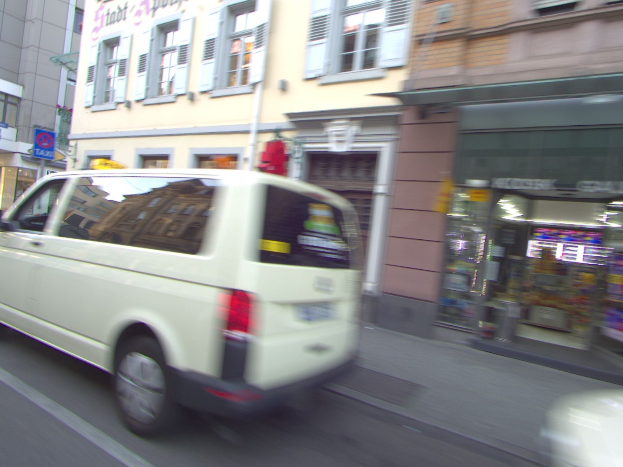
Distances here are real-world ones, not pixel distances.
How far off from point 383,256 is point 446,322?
1.59 m

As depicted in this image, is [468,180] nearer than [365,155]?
Yes

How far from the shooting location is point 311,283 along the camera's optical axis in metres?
2.93

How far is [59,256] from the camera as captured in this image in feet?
11.8

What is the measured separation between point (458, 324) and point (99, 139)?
39.5 ft

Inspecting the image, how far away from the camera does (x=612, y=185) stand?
15.9 feet

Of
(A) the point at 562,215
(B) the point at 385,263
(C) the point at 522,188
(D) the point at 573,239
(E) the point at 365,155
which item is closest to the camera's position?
(C) the point at 522,188

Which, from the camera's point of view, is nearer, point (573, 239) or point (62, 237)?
point (62, 237)

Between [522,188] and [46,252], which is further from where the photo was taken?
[522,188]

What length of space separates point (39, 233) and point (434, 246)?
5.31m

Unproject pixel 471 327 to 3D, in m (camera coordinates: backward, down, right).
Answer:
(-6.19, 1.50, 2.65)

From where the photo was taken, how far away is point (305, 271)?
2.89m

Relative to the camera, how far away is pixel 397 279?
260 inches

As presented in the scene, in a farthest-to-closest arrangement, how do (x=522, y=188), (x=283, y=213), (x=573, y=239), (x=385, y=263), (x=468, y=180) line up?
1. (x=573, y=239)
2. (x=385, y=263)
3. (x=468, y=180)
4. (x=522, y=188)
5. (x=283, y=213)

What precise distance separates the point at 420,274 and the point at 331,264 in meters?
3.67

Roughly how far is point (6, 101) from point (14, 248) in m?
26.4

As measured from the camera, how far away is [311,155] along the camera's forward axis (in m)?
8.37

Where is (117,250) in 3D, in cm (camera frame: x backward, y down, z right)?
(-314, 14, -154)

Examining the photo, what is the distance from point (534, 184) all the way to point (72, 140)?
1425 centimetres

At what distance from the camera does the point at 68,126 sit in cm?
1493

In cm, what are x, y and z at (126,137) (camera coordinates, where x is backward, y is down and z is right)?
(-1187, -275, -549)

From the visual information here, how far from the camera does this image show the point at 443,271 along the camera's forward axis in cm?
624

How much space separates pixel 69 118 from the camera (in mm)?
14927
